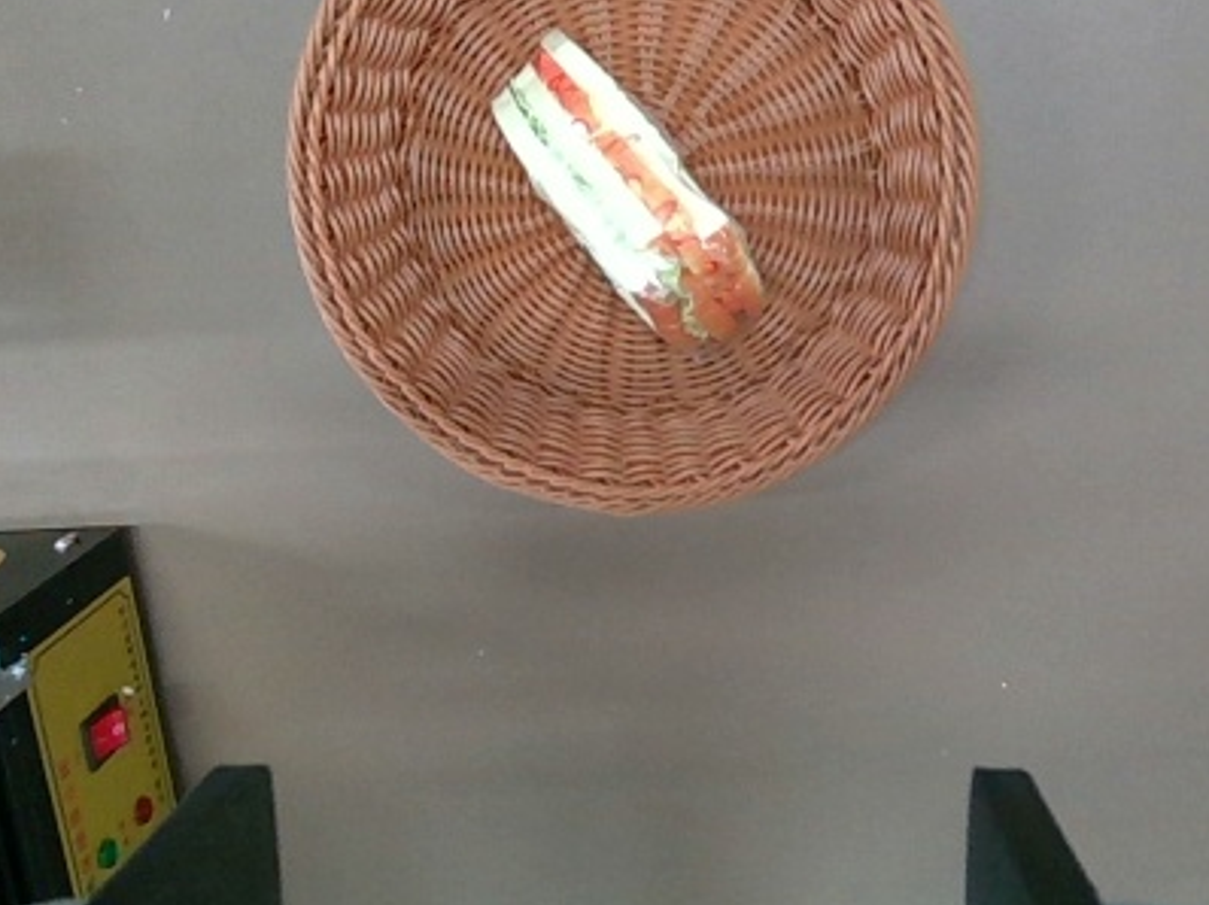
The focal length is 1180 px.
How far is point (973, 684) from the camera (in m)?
0.616
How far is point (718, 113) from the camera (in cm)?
54.1
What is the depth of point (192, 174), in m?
0.557
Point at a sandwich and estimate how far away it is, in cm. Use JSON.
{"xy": [627, 226], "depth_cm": 45.5}
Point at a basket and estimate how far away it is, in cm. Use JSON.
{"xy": [426, 320], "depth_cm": 55.2}
